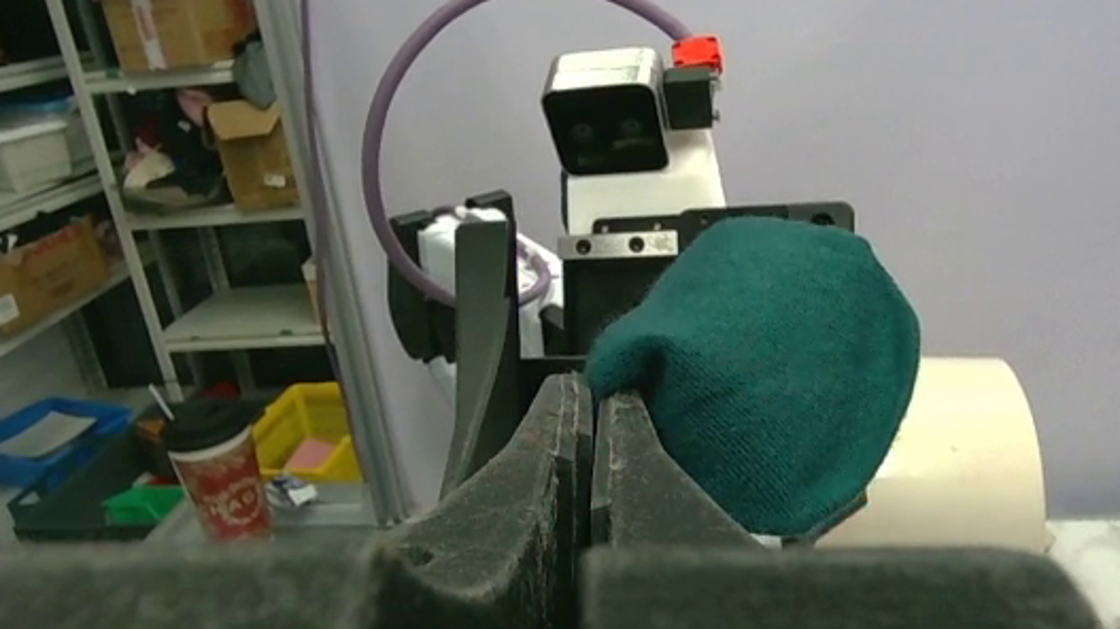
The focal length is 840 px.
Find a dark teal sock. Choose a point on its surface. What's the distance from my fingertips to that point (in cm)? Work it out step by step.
Where the fingertips would meet: at (598, 396), depth: about 14.9 cm
Dark teal sock: at (768, 353), depth: about 13.8 cm
Forward = object depth - fingertip depth = 13.8 - 14.9 = -1.1 cm
Right of the fingertips: about 2.8 cm
Down from the fingertips: about -0.8 cm
Distance = sqrt(forward^2 + right^2 + down^2) = sqrt((-1.1)^2 + 2.8^2 + (-0.8)^2) = 3.1 cm
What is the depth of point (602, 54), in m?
0.296
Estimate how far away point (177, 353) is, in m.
2.731
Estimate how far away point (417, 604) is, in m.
0.040
